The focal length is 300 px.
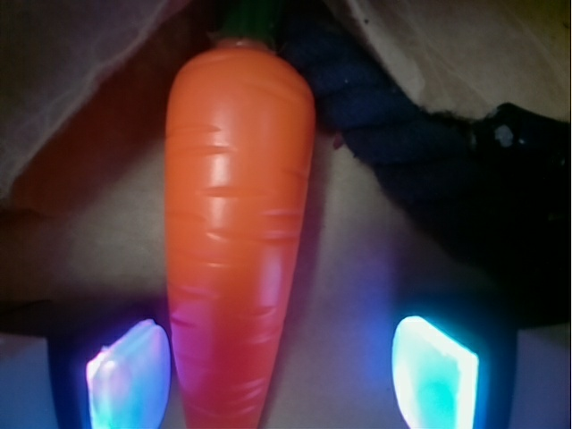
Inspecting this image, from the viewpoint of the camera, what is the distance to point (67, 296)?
6.7 cm

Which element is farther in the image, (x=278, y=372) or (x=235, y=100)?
(x=278, y=372)

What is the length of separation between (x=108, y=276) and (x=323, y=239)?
0.171ft

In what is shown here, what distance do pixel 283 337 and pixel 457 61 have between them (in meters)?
0.077

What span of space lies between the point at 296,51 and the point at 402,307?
6.2 cm

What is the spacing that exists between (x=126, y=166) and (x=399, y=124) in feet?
0.195

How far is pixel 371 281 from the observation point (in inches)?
2.69

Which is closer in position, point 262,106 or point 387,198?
point 262,106

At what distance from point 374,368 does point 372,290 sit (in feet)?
0.058

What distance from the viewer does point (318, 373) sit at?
0.224ft

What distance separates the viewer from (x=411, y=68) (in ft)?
0.175

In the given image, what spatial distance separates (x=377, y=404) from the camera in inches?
2.56

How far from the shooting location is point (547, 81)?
0.200ft

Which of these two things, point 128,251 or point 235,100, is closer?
point 235,100

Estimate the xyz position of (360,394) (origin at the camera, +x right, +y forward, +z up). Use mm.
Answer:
(20, 66, -41)

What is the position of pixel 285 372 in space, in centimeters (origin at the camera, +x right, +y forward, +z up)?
(0.3, 7.0, -3.7)

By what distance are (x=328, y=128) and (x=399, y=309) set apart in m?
0.047

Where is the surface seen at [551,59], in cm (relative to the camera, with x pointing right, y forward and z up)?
(6.8, 6.2, 3.9)

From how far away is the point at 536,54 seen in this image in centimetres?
6.3

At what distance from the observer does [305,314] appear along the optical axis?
7.1 centimetres

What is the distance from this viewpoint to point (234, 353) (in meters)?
0.055
